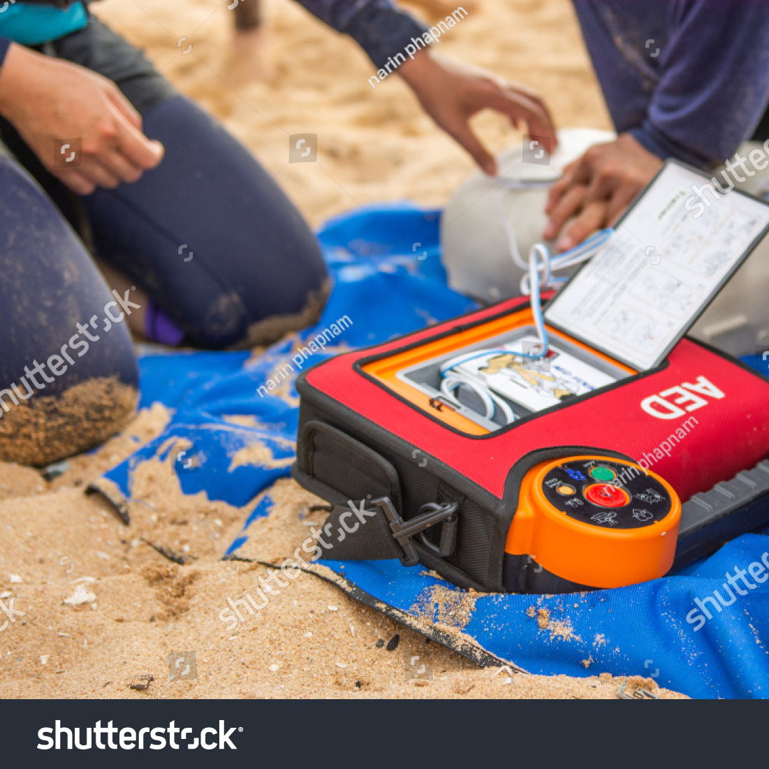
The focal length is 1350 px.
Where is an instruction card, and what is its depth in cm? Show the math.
Position in the image: (661, 267)
Opposite edges: (580, 341), (739, 192)
Size in pixels = √((739 − 580)² + (341 − 192)²) = 218 px
True size ≈ 16.2 cm
Depth = focal length × true size ÷ size in pixels = 1350 × 16.2 ÷ 218 = 100.3 cm
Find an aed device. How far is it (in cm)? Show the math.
Position in the image: (561, 417)
Opposite edges: (326, 522), (733, 358)
Size in pixels = √((733 − 326)² + (522 − 358)²) = 439 px
True size ≈ 28.9 cm
Depth = focal length × true size ÷ size in pixels = 1350 × 28.9 ÷ 439 = 88.9 cm
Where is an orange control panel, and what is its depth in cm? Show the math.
Position in the image: (596, 521)
Opposite edges: (517, 510), (676, 531)
Size in pixels = √((676 − 517)² + (531 − 510)²) = 160 px
True size ≈ 9.6 cm
Depth = focal length × true size ÷ size in pixels = 1350 × 9.6 ÷ 160 = 81.0 cm
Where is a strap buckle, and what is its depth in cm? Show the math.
Position in the image: (414, 524)
Opposite edges: (390, 530), (458, 507)
Size in pixels = √((458 − 390)² + (530 − 507)²) = 72 px
True size ≈ 4.4 cm
Depth = focal length × true size ÷ size in pixels = 1350 × 4.4 ÷ 72 = 82.5 cm
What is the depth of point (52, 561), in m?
0.907
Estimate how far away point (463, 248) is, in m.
1.265
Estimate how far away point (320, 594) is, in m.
0.859
